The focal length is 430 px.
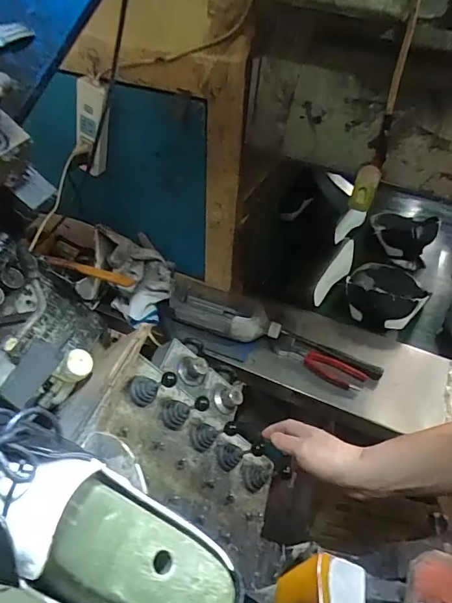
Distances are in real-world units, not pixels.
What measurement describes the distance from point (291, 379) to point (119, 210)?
0.502m

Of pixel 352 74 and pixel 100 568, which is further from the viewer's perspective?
pixel 352 74

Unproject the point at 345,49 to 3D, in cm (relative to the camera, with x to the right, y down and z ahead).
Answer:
(16.1, -33.8, 57.2)

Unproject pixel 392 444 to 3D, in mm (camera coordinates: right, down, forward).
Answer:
(178, 153, 455)

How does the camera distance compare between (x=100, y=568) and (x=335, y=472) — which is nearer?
(x=100, y=568)

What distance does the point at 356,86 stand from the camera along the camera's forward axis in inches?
24.07

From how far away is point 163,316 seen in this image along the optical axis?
2.951ft

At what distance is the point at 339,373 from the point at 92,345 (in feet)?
1.649

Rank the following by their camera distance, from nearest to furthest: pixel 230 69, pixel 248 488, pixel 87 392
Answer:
pixel 87 392
pixel 230 69
pixel 248 488

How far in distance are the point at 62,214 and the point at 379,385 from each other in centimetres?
75.3

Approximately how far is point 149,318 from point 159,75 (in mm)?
453

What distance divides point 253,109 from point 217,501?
1.963 ft

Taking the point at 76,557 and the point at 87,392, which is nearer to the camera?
the point at 76,557

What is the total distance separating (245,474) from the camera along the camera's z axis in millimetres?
686

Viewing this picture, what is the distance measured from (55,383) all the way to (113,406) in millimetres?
109

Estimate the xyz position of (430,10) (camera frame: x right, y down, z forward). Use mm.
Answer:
(260, -370, 541)

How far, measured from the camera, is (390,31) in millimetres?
531

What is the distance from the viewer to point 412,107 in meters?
0.571

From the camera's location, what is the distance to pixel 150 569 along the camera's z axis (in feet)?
0.629

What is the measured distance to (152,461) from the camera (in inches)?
23.07

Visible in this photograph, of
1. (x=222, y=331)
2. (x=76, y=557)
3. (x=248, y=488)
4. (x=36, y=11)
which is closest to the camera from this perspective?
(x=76, y=557)

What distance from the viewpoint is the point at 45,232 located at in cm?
97.2

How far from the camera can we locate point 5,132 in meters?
0.320
